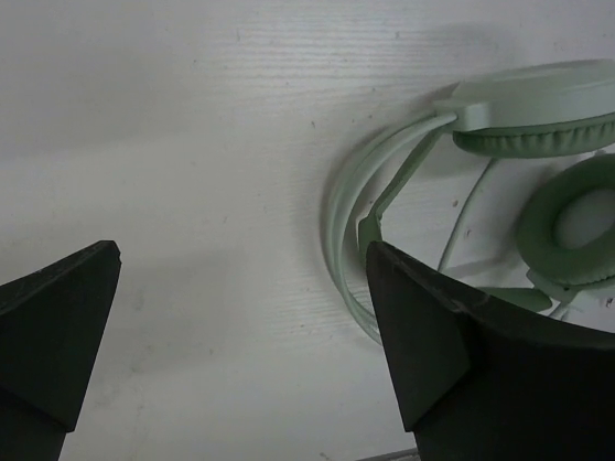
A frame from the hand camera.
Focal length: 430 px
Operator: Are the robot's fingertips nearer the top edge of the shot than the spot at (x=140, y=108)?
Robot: No.
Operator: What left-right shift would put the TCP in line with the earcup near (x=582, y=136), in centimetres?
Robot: The arm's lateral step to align the jaws with the earcup near (x=582, y=136) is 18.4cm to the right.
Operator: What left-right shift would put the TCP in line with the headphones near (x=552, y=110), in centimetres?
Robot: The arm's lateral step to align the jaws with the headphones near (x=552, y=110) is 16.5cm to the right.
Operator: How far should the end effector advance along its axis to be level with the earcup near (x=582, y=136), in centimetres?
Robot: The remaining forward travel before the fingers are even with the earcup near (x=582, y=136) is 9.7cm.
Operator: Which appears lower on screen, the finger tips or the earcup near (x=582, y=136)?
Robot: The finger tips are lower in the image.
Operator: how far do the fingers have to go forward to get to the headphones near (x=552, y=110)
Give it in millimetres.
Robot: Measured along the approach axis, the fingertips are short of the headphones near (x=552, y=110) by 106mm.
